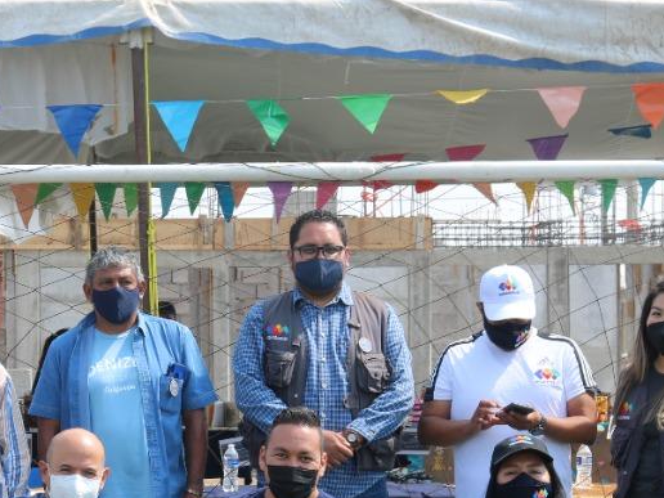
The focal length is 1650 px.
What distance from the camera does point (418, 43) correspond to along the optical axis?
760cm

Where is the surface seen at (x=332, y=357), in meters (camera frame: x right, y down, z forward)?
(0.00, 0.36, 5.44)

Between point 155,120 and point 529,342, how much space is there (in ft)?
15.8

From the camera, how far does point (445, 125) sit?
35.2 ft

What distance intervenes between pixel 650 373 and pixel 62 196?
17.9 ft

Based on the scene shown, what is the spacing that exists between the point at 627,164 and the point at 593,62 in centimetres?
186

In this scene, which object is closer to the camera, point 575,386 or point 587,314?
point 575,386

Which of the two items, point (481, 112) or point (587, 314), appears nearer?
point (481, 112)

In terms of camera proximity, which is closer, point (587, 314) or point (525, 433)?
point (525, 433)

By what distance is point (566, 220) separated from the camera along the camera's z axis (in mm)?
19439

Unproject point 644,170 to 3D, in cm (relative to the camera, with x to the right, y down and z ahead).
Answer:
(111, -28, 607)

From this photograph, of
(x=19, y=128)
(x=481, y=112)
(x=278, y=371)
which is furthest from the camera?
(x=481, y=112)

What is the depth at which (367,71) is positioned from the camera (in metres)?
8.80

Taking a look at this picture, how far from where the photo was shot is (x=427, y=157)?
11.6 meters

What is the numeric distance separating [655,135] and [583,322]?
1819cm

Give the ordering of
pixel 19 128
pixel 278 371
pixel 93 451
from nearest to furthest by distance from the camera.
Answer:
1. pixel 93 451
2. pixel 278 371
3. pixel 19 128

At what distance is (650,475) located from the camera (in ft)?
17.4

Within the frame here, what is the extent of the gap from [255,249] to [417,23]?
10.7 meters

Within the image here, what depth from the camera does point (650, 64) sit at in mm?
7756

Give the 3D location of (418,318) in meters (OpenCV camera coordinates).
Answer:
(1.29, 1.04, 24.96)

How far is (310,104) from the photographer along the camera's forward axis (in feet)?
32.2

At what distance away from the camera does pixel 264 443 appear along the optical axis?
5.34 meters

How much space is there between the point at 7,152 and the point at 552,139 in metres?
3.56
